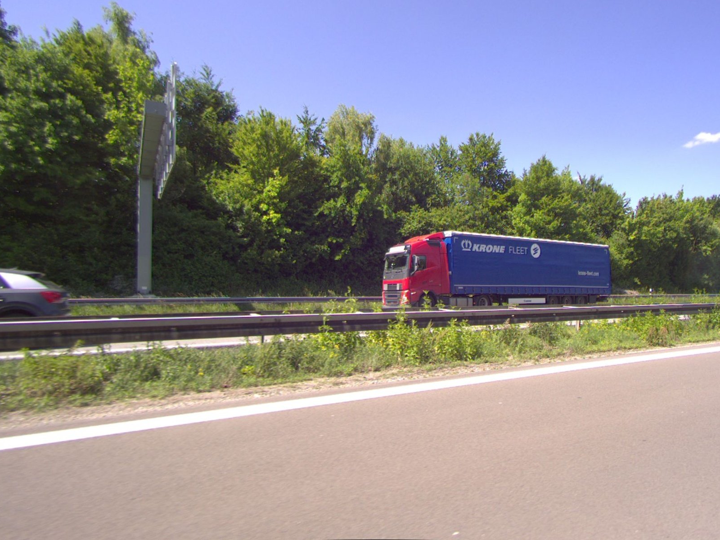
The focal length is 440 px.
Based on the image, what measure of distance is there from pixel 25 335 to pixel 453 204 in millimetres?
35460

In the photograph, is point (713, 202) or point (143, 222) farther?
point (713, 202)

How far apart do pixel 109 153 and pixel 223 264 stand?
836 centimetres

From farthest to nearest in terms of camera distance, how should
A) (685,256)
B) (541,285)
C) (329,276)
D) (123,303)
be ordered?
(685,256) > (329,276) > (541,285) > (123,303)

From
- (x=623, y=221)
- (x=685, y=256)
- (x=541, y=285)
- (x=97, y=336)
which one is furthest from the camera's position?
(x=685, y=256)

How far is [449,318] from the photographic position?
27.4ft

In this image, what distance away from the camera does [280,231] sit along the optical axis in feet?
98.2

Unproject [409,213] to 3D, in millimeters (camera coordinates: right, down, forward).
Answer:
(4190, -4498, 36932)

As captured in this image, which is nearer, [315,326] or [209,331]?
[209,331]

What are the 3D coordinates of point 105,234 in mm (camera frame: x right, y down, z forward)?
(-13902, -1848, 24933)

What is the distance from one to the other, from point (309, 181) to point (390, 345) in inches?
1032

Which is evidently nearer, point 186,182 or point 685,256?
point 186,182

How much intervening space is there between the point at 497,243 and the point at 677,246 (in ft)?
138

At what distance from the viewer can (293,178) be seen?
3460 centimetres

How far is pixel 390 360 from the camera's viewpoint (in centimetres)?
715

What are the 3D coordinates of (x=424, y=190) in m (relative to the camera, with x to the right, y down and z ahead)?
(6.07, -7.22, 41.71)

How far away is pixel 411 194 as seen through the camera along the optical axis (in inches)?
1548

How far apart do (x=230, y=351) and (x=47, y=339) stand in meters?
2.37

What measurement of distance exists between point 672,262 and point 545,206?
935 inches

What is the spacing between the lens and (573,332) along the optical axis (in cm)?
958

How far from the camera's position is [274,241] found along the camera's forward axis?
30.2m

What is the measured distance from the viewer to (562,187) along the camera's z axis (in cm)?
4202

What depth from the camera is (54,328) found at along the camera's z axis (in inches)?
226
